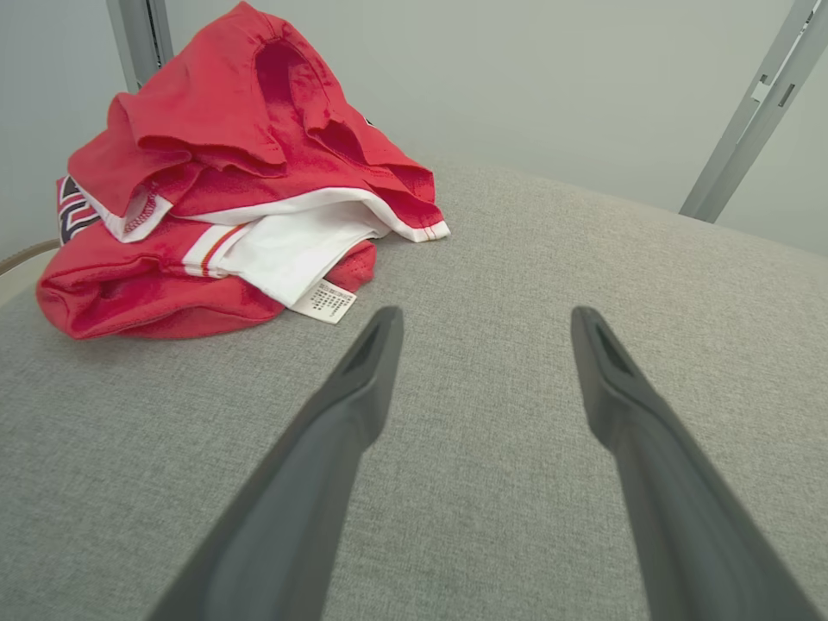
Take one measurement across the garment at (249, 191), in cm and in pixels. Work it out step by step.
Real size ≈ 20.3 cm
Opposite edges: (67, 334), (355, 108)
Apparent size = √((355 - 67)² + (334 - 108)²) = 366 px
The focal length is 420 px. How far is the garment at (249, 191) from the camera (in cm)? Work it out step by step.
Distance = focal length × real size / apparent size = 420 × 20.3 / 366 = 23.3 cm
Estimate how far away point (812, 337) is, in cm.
32.1
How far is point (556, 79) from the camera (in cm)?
67.4
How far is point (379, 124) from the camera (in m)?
0.758
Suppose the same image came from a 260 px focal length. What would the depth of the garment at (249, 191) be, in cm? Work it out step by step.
Distance = focal length × real size / apparent size = 260 × 20.3 / 366 = 14.4 cm
